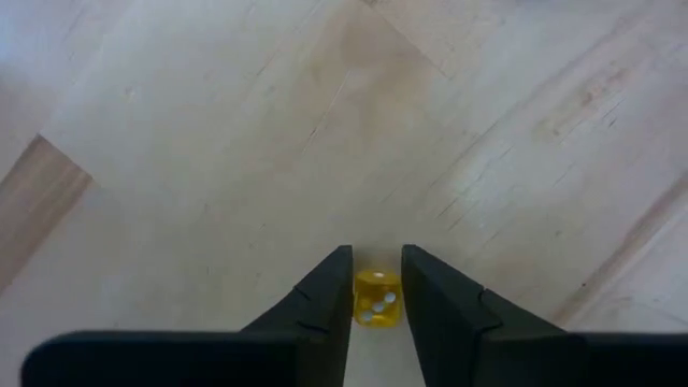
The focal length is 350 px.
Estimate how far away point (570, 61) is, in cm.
9.8
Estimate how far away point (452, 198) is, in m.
0.10
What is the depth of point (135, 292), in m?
0.11
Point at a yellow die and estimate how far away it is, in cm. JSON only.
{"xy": [376, 284], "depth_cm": 10.0}
